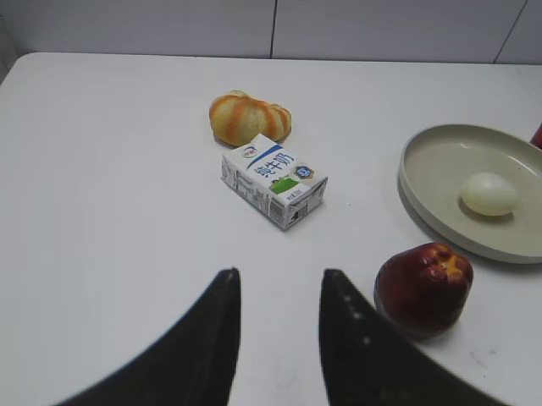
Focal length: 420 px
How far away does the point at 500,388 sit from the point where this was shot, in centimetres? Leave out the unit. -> 32.3
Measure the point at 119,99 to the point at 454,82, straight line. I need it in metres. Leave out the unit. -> 0.501
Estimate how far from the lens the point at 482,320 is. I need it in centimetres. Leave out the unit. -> 36.5
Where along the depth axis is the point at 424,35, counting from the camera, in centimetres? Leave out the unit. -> 67.0
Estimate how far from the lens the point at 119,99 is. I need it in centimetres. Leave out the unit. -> 57.6
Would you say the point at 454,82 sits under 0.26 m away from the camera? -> Nope.
